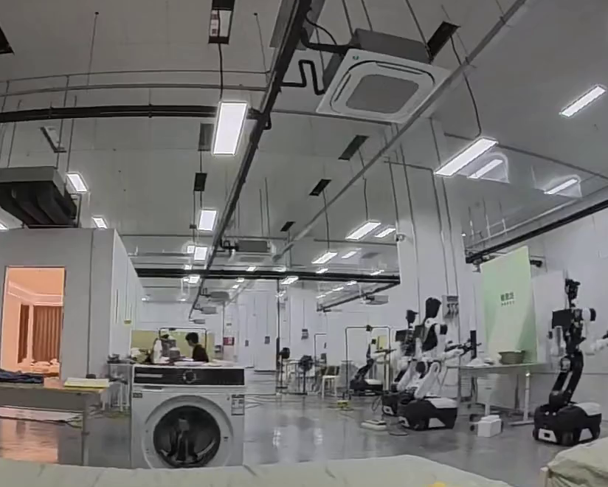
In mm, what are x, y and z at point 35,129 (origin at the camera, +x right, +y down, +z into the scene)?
(-4995, -2415, 6817)

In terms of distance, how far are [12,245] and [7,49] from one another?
3.448 meters

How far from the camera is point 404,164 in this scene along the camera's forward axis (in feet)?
26.444

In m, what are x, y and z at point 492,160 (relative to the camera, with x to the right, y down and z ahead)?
(4.593, -1.991, 9.611)

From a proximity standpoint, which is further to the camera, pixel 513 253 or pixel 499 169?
pixel 499 169

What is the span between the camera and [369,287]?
9.366m

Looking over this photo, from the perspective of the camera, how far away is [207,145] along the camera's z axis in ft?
28.546

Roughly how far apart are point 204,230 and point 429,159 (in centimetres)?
507.3

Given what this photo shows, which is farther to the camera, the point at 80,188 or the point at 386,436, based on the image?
the point at 80,188

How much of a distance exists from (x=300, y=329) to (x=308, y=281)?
1089 millimetres

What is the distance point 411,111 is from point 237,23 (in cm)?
283.7

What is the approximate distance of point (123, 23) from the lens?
198.02 inches

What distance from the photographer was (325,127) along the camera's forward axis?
28.184 feet

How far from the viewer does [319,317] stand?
9.015 metres

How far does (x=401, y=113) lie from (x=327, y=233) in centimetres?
574.2

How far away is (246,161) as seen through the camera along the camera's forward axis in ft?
20.008

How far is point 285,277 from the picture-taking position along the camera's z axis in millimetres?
8844

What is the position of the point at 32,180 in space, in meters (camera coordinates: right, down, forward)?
(-3.763, -1.018, 5.065)

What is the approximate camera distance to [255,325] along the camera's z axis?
8499 mm

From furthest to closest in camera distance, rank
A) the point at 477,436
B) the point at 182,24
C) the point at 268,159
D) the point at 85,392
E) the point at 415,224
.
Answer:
the point at 268,159 → the point at 415,224 → the point at 182,24 → the point at 477,436 → the point at 85,392

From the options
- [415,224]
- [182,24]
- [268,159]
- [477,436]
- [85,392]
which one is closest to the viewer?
[85,392]

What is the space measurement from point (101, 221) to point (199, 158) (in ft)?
9.189

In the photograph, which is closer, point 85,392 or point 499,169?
point 85,392
